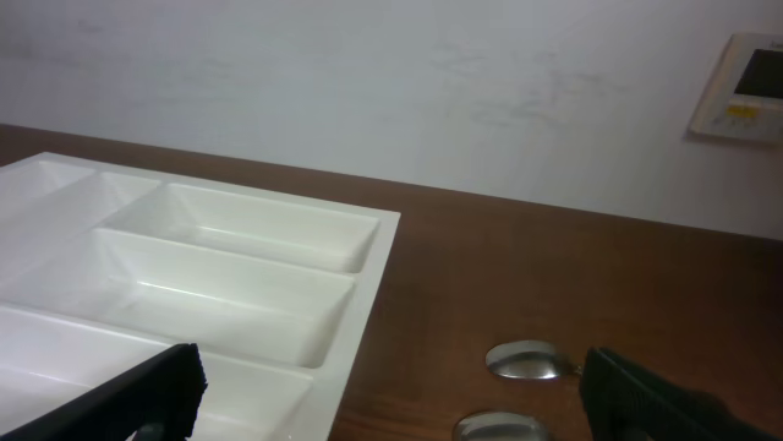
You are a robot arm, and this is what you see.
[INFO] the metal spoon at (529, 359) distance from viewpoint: 32.8 cm
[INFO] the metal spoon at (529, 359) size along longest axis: 7.1 cm
